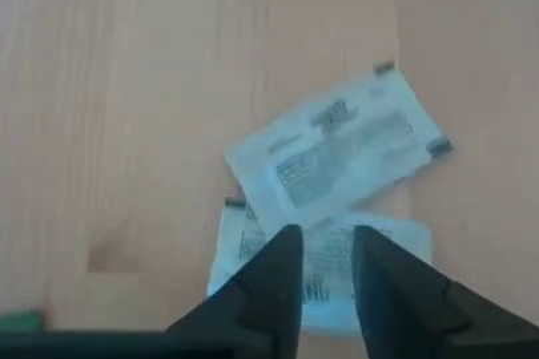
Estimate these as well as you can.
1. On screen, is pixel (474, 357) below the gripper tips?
yes
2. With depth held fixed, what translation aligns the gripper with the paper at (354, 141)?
right: 1.0 cm and up: 2.1 cm
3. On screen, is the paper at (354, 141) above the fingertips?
yes
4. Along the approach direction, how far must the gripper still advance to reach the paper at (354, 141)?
3.2 cm
